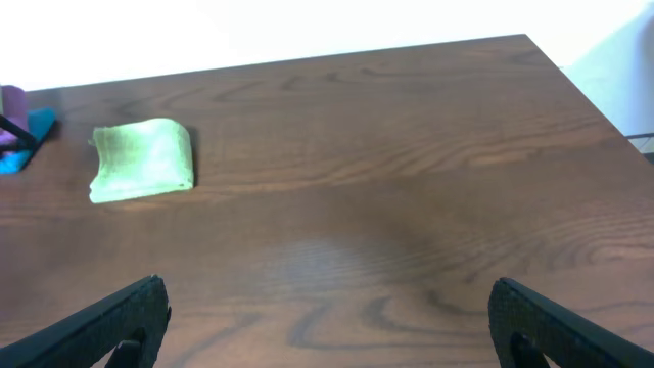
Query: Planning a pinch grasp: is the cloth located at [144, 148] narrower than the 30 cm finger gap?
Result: Yes.
